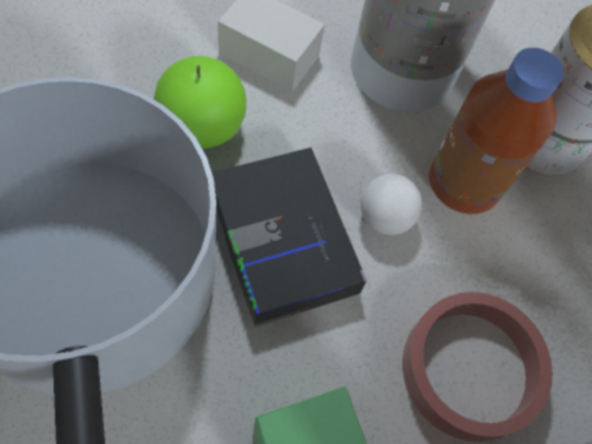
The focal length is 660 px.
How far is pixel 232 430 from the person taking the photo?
0.41 m

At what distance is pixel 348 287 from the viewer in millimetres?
425

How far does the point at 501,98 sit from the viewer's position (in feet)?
1.29

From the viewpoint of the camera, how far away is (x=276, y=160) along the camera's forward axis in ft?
1.51

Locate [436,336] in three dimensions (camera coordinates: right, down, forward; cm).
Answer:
(9.5, 7.7, 44.2)

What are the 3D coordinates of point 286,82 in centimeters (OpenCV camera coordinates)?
(-0.7, -10.9, 51.3)

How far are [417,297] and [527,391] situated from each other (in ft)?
0.30

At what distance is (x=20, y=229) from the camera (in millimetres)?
446

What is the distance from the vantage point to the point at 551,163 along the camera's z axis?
0.49 meters

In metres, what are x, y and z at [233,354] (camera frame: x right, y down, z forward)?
(-0.040, 0.085, 0.425)

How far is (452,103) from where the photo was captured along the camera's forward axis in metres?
0.53

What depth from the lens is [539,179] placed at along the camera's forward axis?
1.656ft

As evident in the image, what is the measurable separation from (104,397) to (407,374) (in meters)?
0.19

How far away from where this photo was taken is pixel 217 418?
0.41 meters

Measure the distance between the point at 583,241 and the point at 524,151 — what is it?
0.12m
